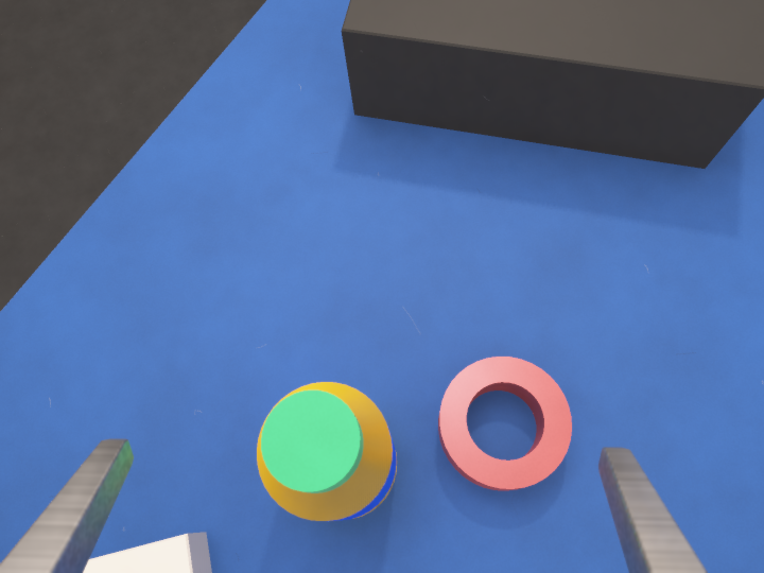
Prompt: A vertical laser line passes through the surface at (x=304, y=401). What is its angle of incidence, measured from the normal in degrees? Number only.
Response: 0

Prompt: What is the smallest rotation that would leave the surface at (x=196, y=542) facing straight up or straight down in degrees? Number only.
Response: 90

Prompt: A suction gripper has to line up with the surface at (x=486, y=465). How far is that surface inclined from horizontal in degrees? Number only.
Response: 0

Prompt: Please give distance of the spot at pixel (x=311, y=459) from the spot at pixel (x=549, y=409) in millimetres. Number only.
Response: 117

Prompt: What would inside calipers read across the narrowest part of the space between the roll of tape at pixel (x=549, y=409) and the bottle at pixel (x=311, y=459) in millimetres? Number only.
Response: 20

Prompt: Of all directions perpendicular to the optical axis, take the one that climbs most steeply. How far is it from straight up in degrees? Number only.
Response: 70

